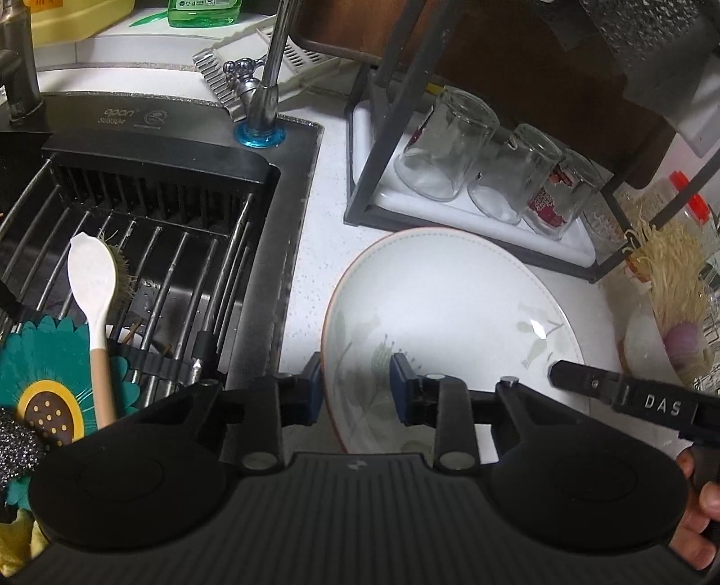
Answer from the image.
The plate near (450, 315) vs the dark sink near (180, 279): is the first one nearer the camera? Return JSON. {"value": true}
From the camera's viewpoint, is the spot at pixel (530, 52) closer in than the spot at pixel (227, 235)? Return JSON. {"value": true}
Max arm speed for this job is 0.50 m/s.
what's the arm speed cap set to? 0.50 m/s
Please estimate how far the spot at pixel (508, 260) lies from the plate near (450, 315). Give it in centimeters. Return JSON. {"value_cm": 5.9}
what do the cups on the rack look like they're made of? Clear glass
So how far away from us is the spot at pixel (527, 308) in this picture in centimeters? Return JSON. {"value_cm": 22.2}
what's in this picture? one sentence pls A kitchen counter with a dark sink and drying rack on the left, a large white plate in the middle, and glasses on a rack behind it, seen over a black gripper.
